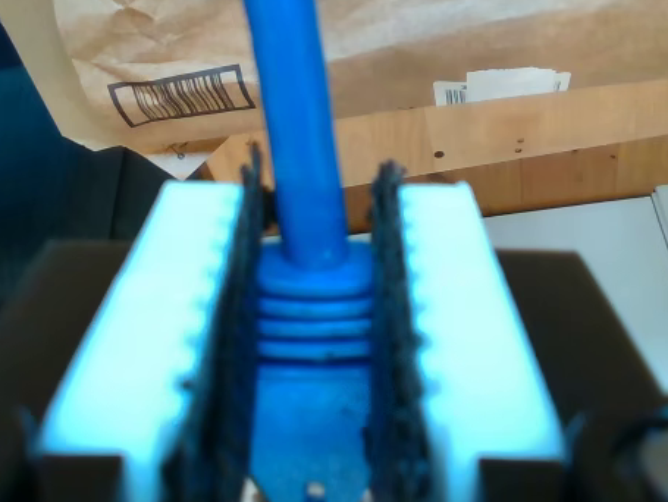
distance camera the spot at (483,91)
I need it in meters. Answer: 0.521 meters
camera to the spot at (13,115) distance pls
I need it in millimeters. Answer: 1261 millimeters
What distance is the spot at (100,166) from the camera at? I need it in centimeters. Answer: 128.2 centimeters
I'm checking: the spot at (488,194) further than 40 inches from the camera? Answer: yes
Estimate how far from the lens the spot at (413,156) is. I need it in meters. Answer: 0.716 meters
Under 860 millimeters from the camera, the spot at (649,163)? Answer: no
